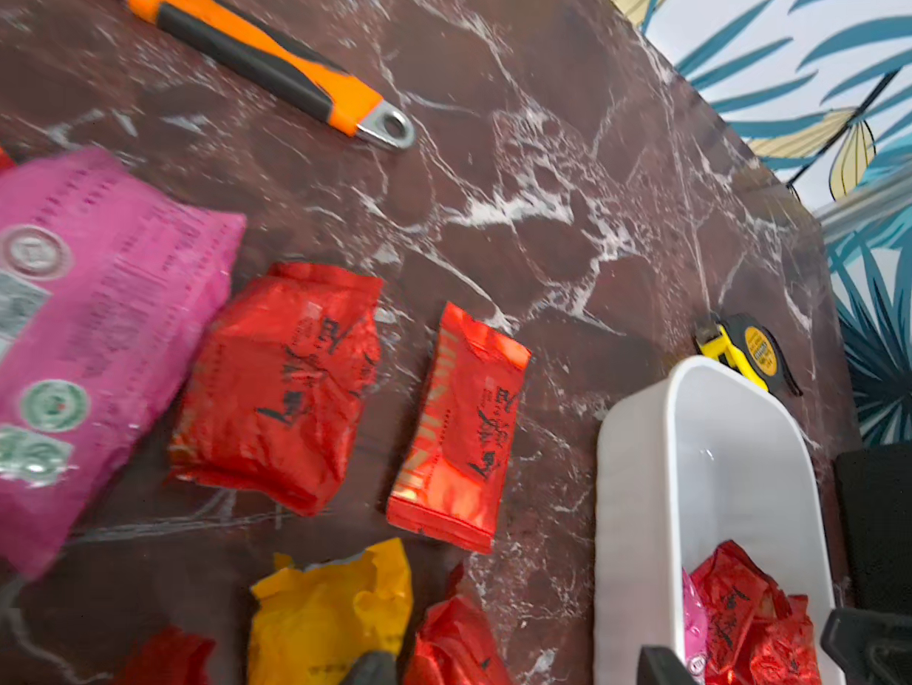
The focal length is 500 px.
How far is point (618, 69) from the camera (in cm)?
45.2
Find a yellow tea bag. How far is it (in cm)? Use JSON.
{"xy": [335, 612], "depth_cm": 16.1}
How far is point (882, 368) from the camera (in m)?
0.666
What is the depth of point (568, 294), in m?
0.331
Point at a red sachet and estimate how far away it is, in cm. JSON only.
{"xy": [272, 409], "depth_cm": 16.5}
